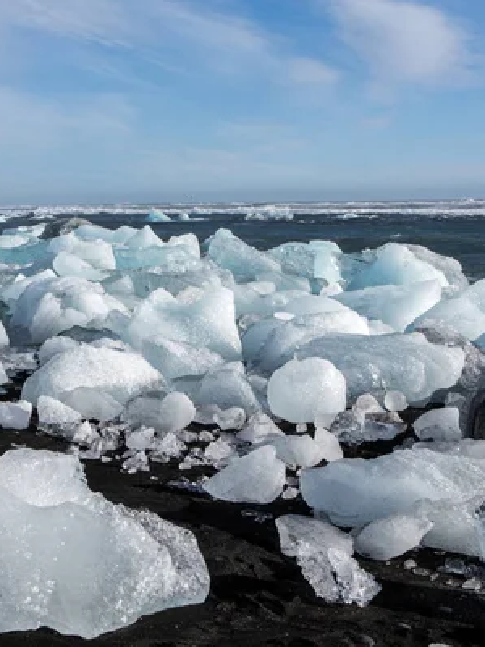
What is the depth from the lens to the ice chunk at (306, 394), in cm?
311.7
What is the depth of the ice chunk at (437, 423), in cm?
295.9
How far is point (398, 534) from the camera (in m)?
1.866
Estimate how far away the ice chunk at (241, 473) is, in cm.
225.8
